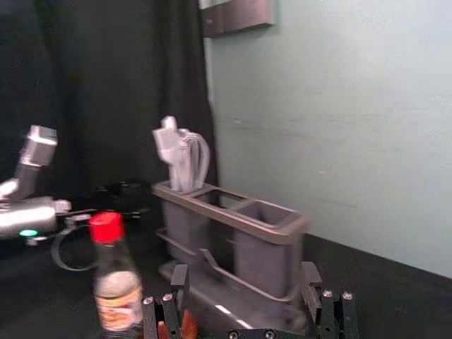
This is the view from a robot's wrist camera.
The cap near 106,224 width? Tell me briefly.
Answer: Something like 1.3 inches.
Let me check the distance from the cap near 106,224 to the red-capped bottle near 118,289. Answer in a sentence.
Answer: My estimate is 3.1 inches.
